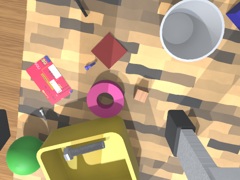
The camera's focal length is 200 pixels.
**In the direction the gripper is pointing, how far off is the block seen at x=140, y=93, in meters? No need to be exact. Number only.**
0.22

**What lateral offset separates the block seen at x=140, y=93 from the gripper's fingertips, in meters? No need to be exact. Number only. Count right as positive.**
0.07

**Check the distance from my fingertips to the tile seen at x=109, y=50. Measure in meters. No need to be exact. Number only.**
0.25

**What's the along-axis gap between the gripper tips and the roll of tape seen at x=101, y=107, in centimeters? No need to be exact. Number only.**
23

